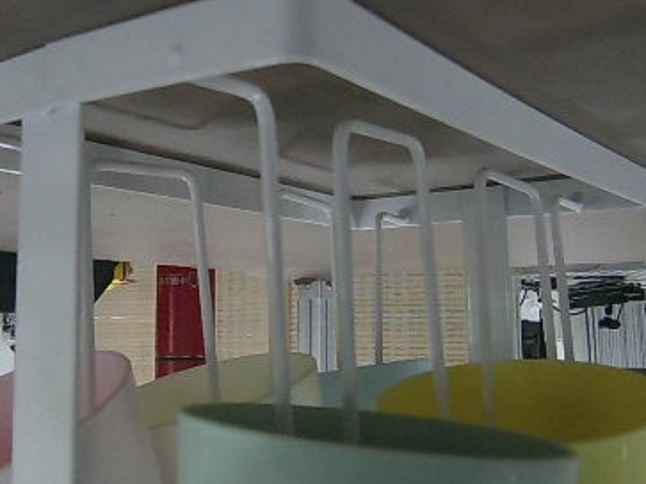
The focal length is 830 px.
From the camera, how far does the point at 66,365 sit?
16.8 cm

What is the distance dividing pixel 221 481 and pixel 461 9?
3.74 inches

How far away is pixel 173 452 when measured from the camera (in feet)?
0.818

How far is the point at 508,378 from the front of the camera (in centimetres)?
27.9

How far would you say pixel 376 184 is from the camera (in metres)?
0.344

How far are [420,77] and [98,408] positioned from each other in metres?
0.117

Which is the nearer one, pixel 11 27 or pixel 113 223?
pixel 11 27

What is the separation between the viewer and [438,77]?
17.5 centimetres

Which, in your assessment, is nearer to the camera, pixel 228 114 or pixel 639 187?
pixel 228 114

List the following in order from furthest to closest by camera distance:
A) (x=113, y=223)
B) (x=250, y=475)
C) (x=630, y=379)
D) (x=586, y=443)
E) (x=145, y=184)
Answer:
(x=113, y=223) > (x=145, y=184) > (x=630, y=379) > (x=586, y=443) > (x=250, y=475)

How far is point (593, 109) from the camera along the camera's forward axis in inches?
9.04

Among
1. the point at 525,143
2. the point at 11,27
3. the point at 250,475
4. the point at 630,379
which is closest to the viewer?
the point at 250,475

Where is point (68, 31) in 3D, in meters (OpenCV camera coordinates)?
(-0.050, -0.042, 0.160)

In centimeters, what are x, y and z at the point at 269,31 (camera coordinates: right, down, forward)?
(-0.9, -3.6, 13.8)

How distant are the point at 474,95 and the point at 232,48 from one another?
69 mm

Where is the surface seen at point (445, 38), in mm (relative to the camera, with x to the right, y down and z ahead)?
(25, -42, 170)

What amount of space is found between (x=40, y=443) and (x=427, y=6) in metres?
0.118

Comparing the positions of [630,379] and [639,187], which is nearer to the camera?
[630,379]

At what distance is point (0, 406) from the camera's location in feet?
0.845

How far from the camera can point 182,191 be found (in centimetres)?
30.4

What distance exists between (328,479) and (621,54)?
0.114 meters

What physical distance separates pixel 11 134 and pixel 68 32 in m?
0.057

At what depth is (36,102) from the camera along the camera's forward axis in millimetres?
173
